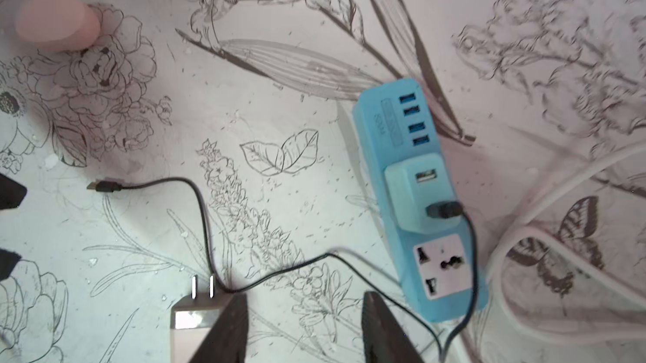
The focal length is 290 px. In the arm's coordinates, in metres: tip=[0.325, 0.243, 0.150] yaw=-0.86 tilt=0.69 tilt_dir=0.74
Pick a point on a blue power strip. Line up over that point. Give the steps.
Blue power strip: pixel (369, 124)
Where the gripper would land: (310, 255)
Offset right in the picture ~ 0.044 m
Offset up in the picture ~ 0.090 m
Picture right, in the arm's axes = (cos(yaw), sin(yaw)) = (cos(-0.86), sin(-0.86)) = (0.652, -0.758)
Picture up, in the arm's axes = (-sin(yaw), cos(yaw)) = (0.758, 0.652)
Move = offset right * picture right + offset up * picture up = 0.044 * (0.652, -0.758) + 0.090 * (0.758, 0.652) = (0.097, 0.025) m
Goal = tip + move = (0.325, 0.243) + (0.097, 0.025) = (0.422, 0.268) m
Distance to move = sqrt(0.097**2 + 0.025**2) = 0.100 m
Already lined up (within 0.02 m)? 0.100 >= 0.02, so no
